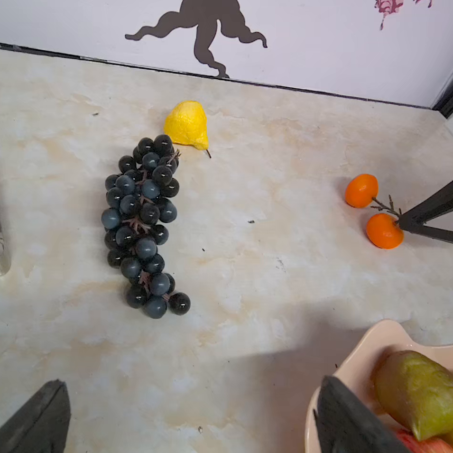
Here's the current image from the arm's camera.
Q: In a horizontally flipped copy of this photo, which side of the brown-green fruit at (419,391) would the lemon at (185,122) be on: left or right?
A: Right.
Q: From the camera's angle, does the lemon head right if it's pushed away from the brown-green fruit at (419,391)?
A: No.
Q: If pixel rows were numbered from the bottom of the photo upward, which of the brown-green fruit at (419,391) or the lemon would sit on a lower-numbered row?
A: The brown-green fruit.
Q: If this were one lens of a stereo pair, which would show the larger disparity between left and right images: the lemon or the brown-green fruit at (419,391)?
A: The brown-green fruit.
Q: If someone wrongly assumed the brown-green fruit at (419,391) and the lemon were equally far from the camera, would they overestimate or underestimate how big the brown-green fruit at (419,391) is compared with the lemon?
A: Overestimate.
